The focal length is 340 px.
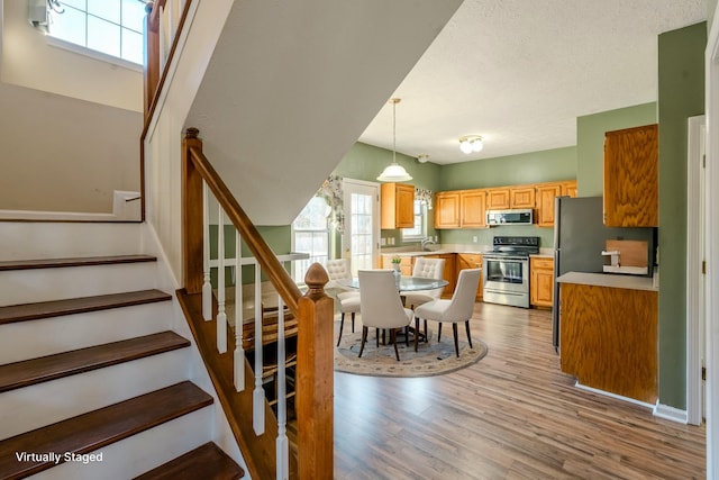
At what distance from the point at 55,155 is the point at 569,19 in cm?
412

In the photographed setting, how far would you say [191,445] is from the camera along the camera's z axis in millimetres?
1385

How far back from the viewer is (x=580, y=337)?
2.78 metres

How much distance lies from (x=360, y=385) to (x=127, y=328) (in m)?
1.86

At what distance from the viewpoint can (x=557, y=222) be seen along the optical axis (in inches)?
145

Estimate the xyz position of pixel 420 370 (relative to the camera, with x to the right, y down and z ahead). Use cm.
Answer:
(56, 120, 314)

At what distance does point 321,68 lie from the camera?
185 cm

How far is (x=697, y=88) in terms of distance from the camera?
232cm

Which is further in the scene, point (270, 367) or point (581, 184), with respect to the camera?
point (581, 184)

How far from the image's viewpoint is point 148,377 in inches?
58.2

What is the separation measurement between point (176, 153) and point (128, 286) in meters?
0.74

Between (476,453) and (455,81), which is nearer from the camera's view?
(476,453)

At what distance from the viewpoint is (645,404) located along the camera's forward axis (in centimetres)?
252

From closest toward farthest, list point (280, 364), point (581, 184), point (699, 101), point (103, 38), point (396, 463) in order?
1. point (280, 364)
2. point (396, 463)
3. point (699, 101)
4. point (103, 38)
5. point (581, 184)

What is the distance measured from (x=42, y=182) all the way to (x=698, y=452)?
16.1 ft

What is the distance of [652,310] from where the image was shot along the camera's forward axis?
247 centimetres

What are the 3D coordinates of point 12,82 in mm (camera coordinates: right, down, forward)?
(-2682, -1217, 2637)

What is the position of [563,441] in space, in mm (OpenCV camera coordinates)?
(1252, 1235, 2092)

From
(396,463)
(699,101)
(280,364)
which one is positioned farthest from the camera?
(699,101)

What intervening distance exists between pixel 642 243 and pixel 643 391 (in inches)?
54.0

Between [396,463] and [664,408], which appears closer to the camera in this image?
[396,463]

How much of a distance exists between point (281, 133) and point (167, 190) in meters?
0.73

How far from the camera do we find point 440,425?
7.42 ft
